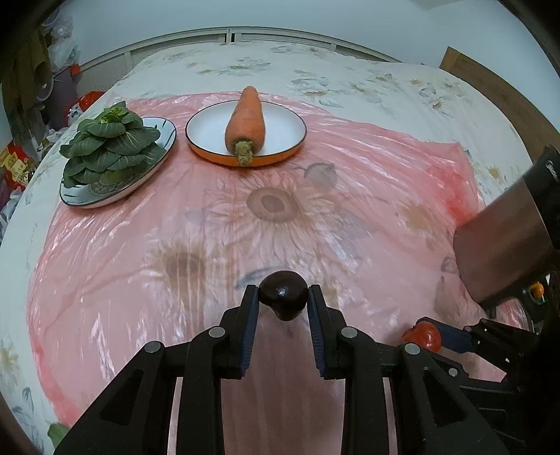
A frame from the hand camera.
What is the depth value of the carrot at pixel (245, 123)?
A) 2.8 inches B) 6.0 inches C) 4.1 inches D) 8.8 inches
D) 8.8 inches
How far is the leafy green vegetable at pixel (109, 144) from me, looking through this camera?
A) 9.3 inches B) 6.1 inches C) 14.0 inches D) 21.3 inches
B) 6.1 inches
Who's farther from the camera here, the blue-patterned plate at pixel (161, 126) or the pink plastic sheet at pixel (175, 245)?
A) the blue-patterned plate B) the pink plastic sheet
A) the blue-patterned plate
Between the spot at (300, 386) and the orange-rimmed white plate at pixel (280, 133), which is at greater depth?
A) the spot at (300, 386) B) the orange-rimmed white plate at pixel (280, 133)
B) the orange-rimmed white plate at pixel (280, 133)
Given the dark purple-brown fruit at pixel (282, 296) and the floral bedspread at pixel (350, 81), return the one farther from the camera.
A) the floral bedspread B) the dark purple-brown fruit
A) the floral bedspread
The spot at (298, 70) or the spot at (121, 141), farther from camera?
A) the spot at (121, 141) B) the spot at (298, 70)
B) the spot at (298, 70)
